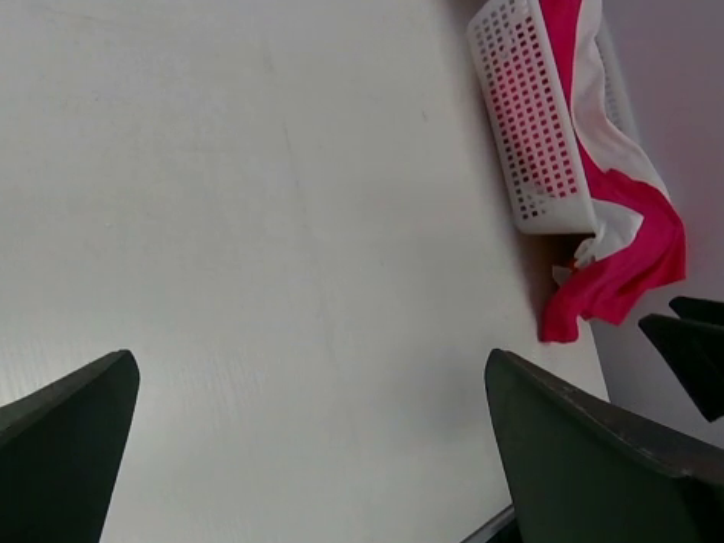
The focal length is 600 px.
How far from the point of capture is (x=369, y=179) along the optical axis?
56.1cm

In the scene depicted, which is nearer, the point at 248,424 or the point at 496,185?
the point at 248,424

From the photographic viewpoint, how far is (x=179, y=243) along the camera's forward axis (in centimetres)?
39.3

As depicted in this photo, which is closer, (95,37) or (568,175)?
(95,37)

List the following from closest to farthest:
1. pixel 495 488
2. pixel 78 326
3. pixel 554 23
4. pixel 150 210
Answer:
pixel 78 326, pixel 150 210, pixel 495 488, pixel 554 23

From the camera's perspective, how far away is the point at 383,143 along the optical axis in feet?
1.93

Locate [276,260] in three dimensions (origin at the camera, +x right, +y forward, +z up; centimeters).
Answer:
(-6.5, 45.2, 0.8)

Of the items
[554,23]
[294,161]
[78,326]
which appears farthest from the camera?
[554,23]

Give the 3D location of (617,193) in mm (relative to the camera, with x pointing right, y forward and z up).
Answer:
(304, 742, 92)

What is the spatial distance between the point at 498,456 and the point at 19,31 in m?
0.55

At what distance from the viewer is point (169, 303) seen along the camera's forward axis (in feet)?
1.24

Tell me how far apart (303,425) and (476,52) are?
0.54 metres

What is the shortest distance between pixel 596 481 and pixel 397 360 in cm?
44.1

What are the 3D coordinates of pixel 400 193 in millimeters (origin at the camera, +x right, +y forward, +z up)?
(36, 592, 75)

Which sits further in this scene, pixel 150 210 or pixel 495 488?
pixel 495 488

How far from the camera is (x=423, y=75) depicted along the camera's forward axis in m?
0.67

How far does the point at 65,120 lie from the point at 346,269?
24.6 centimetres

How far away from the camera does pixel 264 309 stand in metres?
0.43

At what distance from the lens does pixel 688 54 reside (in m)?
0.84

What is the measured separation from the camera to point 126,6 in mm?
404

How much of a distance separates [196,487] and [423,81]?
1.609ft

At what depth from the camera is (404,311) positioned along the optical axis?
0.56m

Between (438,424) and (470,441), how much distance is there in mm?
53
